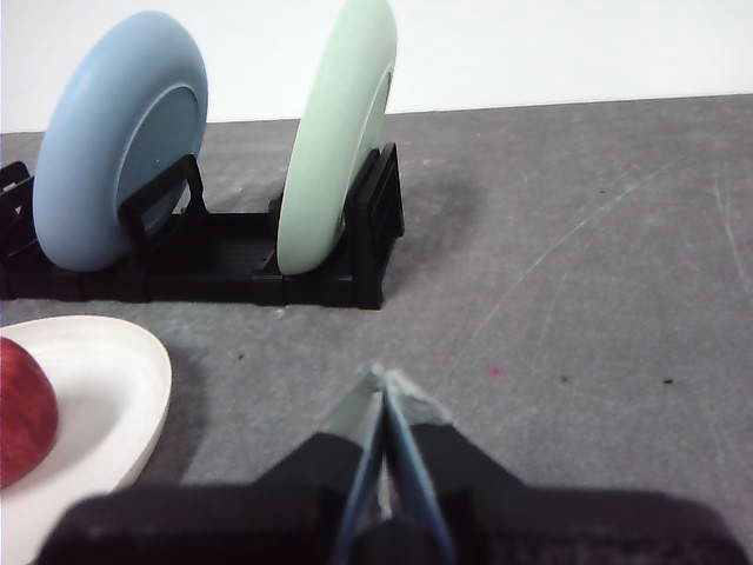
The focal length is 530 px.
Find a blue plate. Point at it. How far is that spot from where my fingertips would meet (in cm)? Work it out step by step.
Where the fingertips would meet: at (385, 383), depth: about 13.4 cm
Blue plate: at (119, 141), depth: about 32.7 cm
Ahead = object depth - fingertip depth = 32.7 - 13.4 = 19.3 cm
Right of the fingertips: about -16.3 cm
Down from the fingertips: about -11.1 cm
Total distance = sqrt(ahead^2 + right^2 + down^2) = sqrt(19.3^2 + (-16.3)^2 + (-11.1)^2) = 27.6 cm
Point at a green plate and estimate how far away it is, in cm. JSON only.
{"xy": [335, 146], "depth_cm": 28.3}
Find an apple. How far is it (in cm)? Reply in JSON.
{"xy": [21, 427], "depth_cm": 25.3}
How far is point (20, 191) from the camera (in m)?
0.42
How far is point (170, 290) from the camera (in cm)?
39.4
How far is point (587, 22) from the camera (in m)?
0.66
